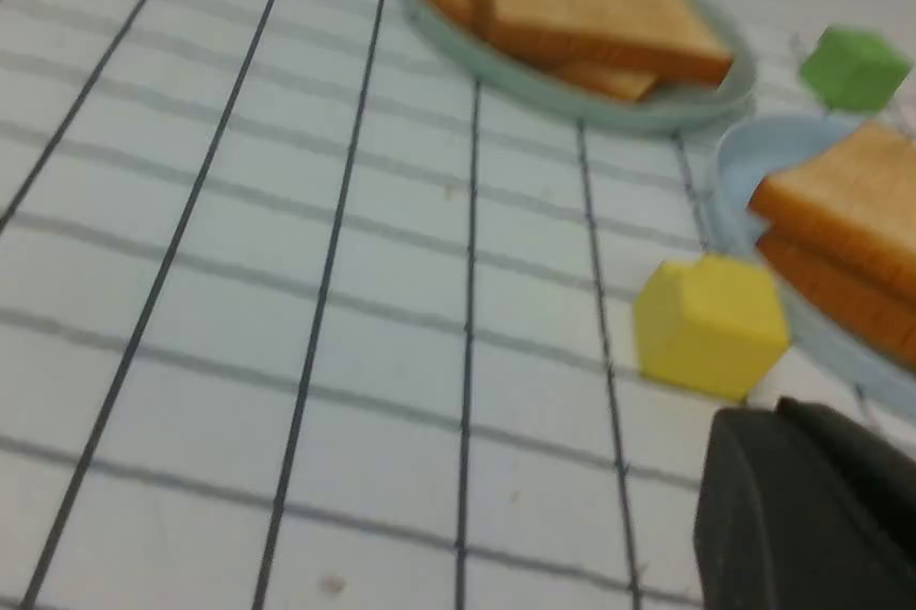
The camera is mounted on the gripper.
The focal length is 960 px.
**In this picture, how far from the camera is the sandwich plate near <735, 163>?**
0.426 m.

